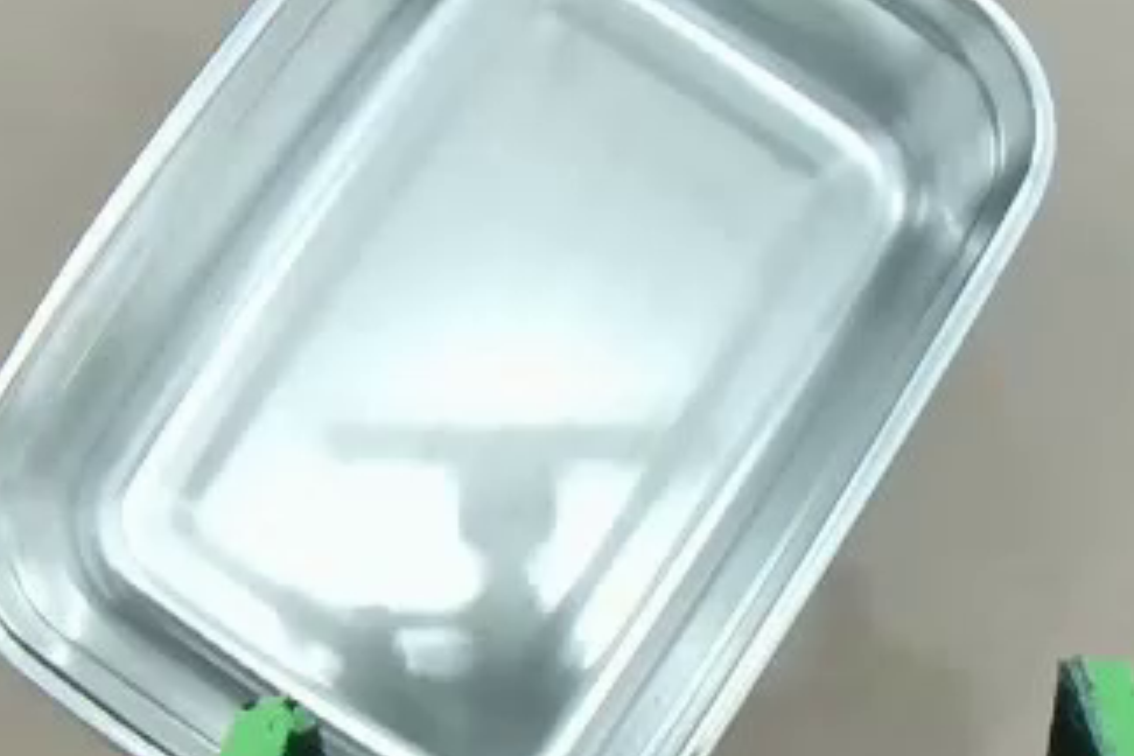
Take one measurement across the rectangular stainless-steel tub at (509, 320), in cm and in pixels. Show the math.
True size ≈ 12.8 cm
Opposite edges: (170, 121), (834, 543)
Size in the image = sqrt((834 - 170)^2 + (543 - 121)^2) = 787 px
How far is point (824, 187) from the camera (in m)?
0.263
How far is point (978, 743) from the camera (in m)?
0.258
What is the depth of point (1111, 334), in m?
0.270
